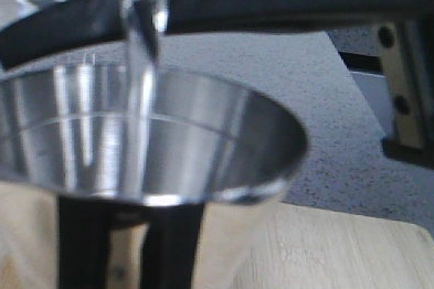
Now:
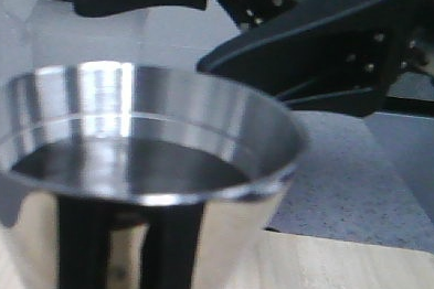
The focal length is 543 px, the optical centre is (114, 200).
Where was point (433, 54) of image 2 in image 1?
moved
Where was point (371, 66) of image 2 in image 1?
moved
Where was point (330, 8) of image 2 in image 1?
out of view
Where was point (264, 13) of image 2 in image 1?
out of view
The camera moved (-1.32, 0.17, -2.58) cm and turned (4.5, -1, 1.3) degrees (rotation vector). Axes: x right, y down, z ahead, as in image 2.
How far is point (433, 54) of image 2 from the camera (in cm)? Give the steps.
Same point in image 1: it moved, so can't triangulate
Depth by eye ≈ 18.3 cm
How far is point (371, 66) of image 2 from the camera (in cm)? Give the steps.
Same point in image 1: it moved, so can't triangulate
Depth by eye ≈ 19.1 cm
